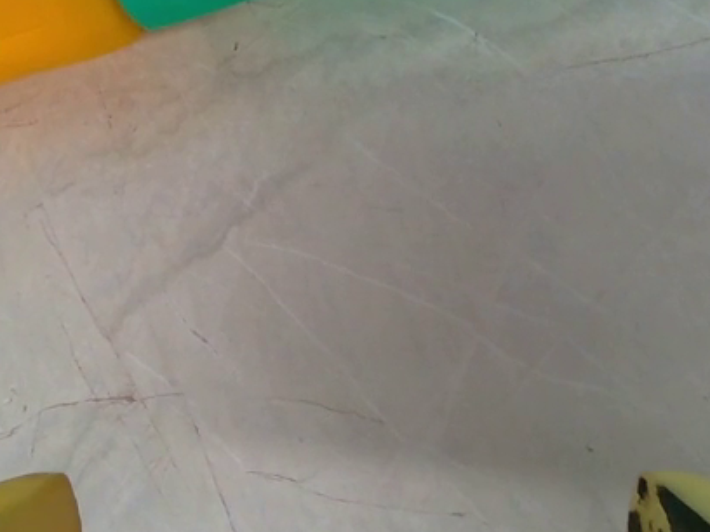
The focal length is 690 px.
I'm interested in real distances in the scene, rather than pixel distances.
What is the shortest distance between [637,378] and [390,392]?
0.05 meters

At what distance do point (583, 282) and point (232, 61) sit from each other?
0.319 feet

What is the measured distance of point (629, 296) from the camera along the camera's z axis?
0.434 feet

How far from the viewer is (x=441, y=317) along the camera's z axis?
14.3 centimetres

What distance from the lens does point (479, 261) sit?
14.2 centimetres

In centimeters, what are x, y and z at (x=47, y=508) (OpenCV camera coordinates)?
(-3.8, 3.0, 8.5)

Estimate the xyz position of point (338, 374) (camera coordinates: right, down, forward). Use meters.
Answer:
(-0.004, 0.023, 0.148)

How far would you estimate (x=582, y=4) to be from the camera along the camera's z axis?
142 millimetres

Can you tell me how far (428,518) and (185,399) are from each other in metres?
0.06

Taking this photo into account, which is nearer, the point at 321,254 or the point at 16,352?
the point at 321,254

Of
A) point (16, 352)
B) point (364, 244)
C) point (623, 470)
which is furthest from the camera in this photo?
point (16, 352)

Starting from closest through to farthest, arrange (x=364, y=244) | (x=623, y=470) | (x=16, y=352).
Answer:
(x=623, y=470) < (x=364, y=244) < (x=16, y=352)

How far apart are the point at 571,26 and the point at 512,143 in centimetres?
2.7

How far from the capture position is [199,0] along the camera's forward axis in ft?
0.43

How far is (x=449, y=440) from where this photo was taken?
0.456 feet

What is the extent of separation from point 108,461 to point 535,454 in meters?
0.10

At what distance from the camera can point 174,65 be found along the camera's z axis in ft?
0.56

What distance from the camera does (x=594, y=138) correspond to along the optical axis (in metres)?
0.14

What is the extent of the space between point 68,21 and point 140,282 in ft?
0.20

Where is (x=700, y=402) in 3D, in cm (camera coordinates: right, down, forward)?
(6.3, 2.5, 12.6)

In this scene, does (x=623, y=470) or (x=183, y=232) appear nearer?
(x=623, y=470)

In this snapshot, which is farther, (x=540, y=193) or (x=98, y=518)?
(x=98, y=518)

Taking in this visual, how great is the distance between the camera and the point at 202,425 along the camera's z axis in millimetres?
156
